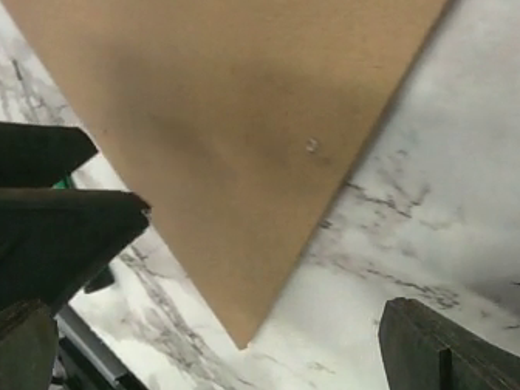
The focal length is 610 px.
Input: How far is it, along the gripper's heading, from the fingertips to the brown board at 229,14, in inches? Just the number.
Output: 3.8
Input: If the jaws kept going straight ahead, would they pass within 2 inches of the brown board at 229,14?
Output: Yep
